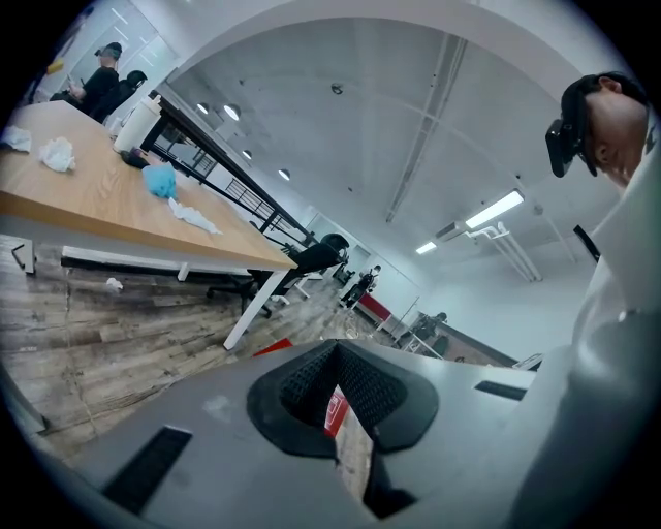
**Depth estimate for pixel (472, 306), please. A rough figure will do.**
roughly 2.9m

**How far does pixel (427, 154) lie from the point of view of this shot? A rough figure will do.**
roughly 2.3m

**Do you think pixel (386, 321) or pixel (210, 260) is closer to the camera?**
pixel (210, 260)

